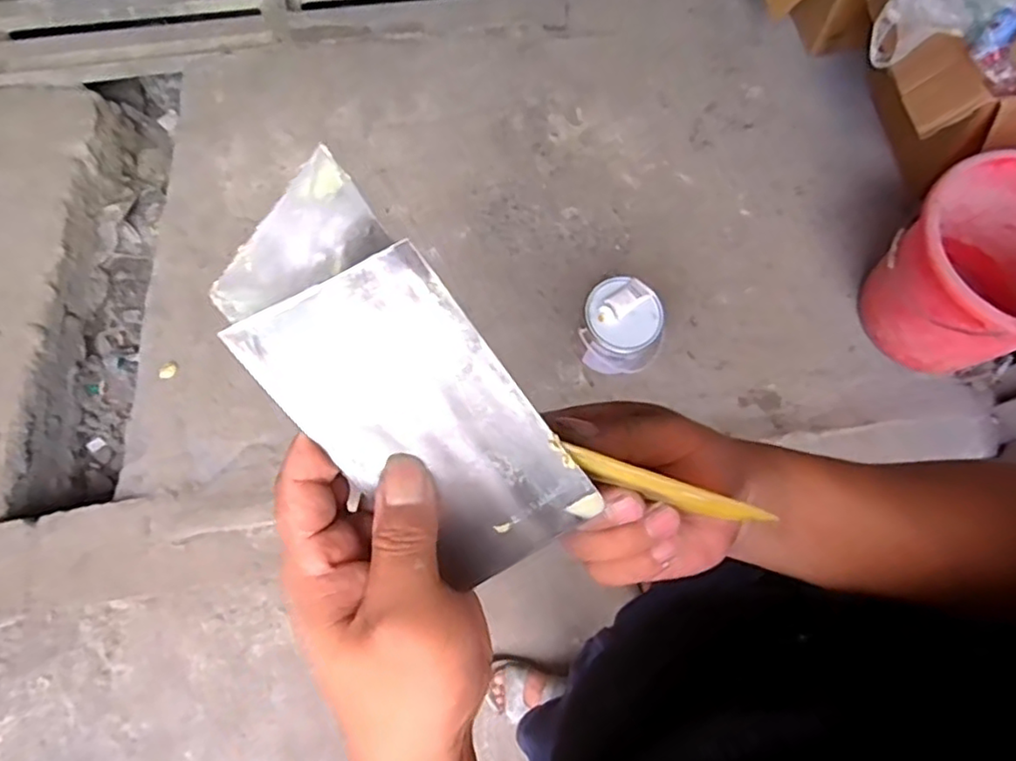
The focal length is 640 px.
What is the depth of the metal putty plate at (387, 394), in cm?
23.6
